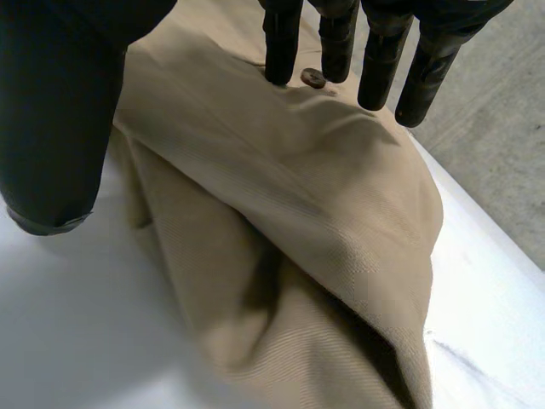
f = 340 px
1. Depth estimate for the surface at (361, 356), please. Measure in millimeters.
87 mm
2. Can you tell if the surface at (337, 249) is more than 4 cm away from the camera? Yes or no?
yes
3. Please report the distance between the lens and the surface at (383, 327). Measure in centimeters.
8.5 cm
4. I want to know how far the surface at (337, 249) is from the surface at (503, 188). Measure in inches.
25.6 in
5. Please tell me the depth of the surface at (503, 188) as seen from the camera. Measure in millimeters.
598 mm
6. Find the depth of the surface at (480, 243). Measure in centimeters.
41.1 cm
